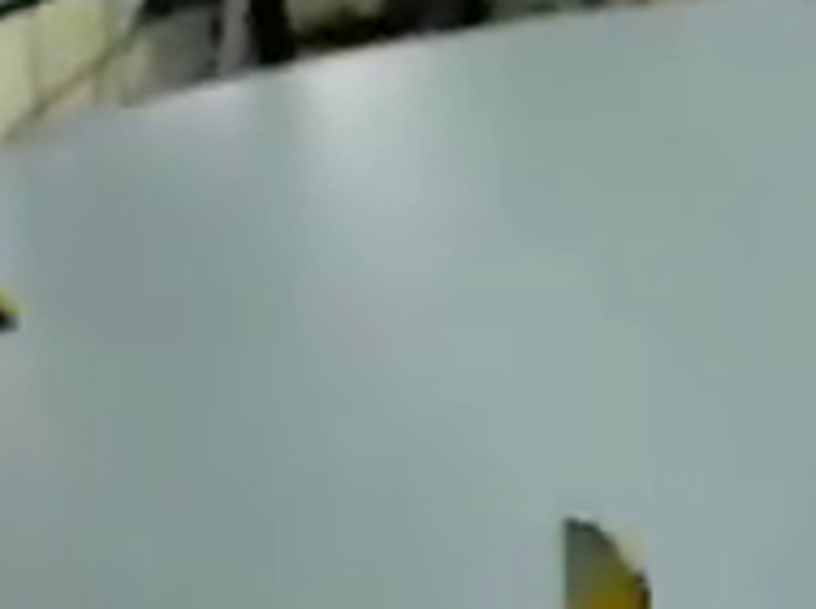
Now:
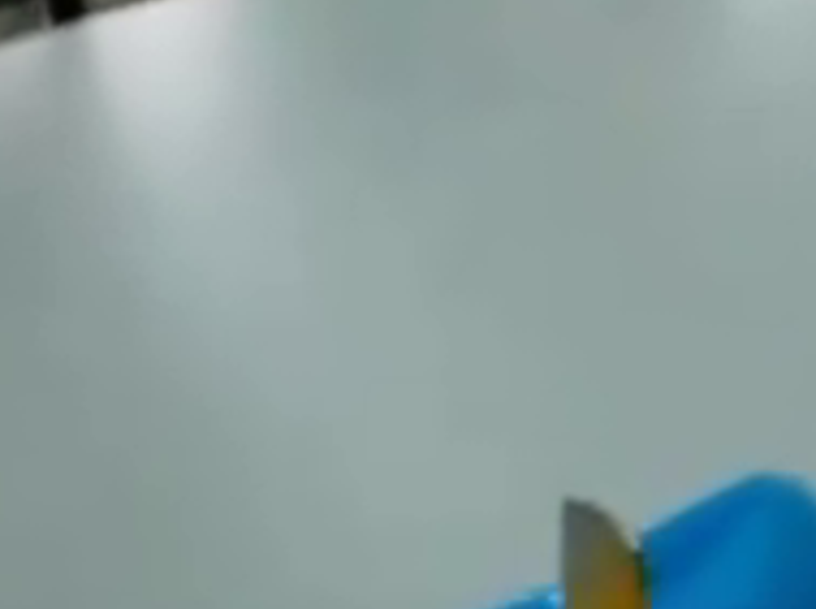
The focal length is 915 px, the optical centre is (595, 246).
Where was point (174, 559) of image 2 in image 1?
[445, 608]
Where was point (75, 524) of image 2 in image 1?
[347, 570]
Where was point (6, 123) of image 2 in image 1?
[235, 164]
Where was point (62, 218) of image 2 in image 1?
[306, 270]
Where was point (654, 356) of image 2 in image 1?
out of view
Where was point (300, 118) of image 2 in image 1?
[530, 187]
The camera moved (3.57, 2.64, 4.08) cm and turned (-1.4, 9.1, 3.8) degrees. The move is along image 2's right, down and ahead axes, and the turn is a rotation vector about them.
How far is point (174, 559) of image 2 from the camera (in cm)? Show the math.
Match in image 1: (445, 608)
Lens distortion: too large to triangulate
Depth ≈ 23.5 cm
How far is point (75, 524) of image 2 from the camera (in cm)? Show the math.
Match in image 1: (347, 570)
Lens distortion: too large to triangulate
Depth ≈ 23.9 cm
